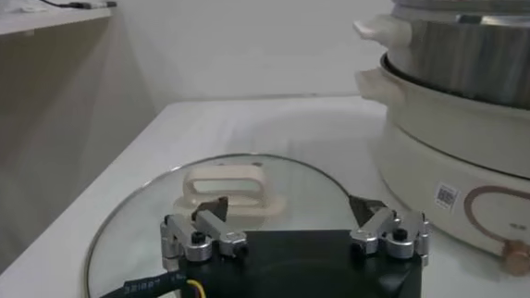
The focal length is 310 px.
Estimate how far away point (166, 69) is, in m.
0.680
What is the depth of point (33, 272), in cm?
29.2
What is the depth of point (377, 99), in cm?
31.1
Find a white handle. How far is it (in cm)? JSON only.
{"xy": [378, 89], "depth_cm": 31.1}
